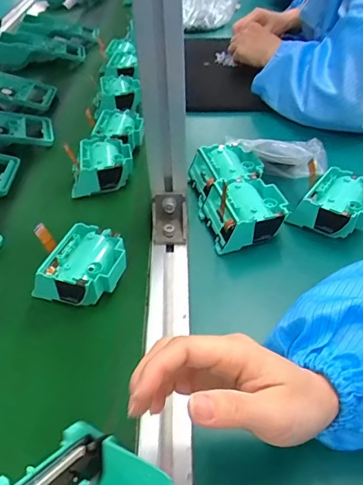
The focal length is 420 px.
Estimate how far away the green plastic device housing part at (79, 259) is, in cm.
40.7
